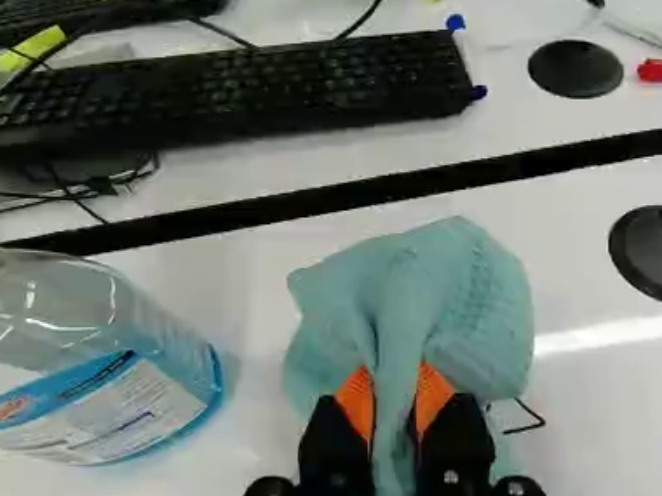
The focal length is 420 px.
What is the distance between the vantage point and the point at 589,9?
465mm

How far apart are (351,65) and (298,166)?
11.2 cm

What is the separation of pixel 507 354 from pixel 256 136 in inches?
13.47

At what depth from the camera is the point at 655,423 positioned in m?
0.219

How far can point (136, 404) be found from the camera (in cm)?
21.9

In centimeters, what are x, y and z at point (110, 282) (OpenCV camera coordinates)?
(-10.0, 1.7, 20.7)

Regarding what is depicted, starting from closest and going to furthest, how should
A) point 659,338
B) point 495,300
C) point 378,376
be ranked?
1. point 378,376
2. point 495,300
3. point 659,338

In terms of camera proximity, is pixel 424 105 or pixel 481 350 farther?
pixel 424 105

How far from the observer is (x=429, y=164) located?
371mm

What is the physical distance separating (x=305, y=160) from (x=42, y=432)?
0.278 metres

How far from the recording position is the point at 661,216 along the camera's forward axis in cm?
30.2

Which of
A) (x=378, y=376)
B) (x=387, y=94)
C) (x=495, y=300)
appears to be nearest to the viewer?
(x=378, y=376)

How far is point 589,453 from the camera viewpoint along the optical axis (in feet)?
0.712

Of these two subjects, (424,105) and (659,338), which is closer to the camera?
(659,338)

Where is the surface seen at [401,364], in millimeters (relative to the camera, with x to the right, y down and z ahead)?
(22, 37, 127)

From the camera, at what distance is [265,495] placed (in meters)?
0.116

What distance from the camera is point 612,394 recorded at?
9.24 inches

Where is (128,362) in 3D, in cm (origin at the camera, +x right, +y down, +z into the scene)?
(-9.2, 5.4, 20.0)

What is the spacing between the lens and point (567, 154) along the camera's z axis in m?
0.361

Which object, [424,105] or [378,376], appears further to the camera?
[424,105]

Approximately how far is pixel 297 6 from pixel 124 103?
24.6 cm

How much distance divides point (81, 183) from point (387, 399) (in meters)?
0.384

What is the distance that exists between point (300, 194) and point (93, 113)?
0.201 meters
